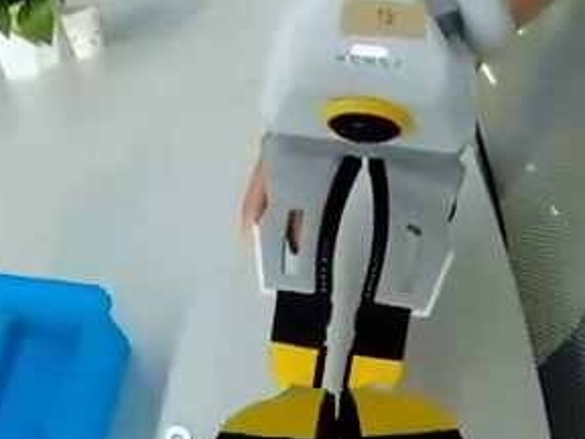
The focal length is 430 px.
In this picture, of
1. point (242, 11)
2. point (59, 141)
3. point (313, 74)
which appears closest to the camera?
point (313, 74)

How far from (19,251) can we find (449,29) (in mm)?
353

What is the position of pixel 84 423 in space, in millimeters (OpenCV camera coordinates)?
(-108, 104, 183)

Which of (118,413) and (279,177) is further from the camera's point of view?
(118,413)

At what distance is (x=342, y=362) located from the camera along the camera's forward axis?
23.4cm

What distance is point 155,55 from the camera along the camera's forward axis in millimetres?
557

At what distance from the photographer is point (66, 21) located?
0.533m

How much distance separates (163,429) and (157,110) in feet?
1.111

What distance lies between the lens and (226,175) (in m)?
0.357

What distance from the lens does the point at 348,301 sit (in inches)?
10.36

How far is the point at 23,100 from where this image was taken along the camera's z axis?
51.3cm

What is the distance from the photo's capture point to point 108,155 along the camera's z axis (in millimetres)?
393

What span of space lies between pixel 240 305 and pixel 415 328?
0.357ft

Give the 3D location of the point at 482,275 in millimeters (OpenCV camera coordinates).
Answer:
(126, 39, 265)

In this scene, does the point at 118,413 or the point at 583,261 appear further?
the point at 583,261

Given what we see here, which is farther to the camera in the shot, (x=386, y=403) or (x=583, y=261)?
(x=583, y=261)

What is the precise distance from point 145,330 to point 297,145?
6.48 inches

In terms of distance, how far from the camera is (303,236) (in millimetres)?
173

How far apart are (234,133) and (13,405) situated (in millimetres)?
302

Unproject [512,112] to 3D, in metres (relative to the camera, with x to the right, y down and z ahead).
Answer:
(0.199, -0.096, 0.344)

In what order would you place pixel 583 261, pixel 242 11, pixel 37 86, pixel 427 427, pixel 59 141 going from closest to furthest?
pixel 427 427
pixel 583 261
pixel 59 141
pixel 37 86
pixel 242 11

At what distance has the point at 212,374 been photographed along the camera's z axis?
0.769ft

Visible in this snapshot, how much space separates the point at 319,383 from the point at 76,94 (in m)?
0.499
